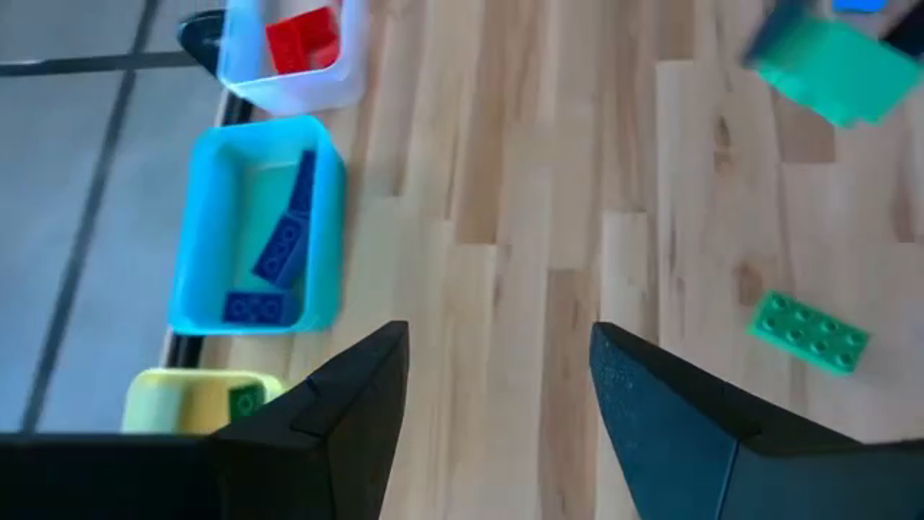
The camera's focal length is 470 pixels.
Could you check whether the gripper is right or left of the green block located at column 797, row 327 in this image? left
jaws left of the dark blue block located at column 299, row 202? no
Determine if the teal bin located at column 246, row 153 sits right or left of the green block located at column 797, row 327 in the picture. left
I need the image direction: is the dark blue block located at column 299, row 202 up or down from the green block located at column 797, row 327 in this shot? up
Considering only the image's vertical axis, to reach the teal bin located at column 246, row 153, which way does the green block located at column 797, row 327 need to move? up
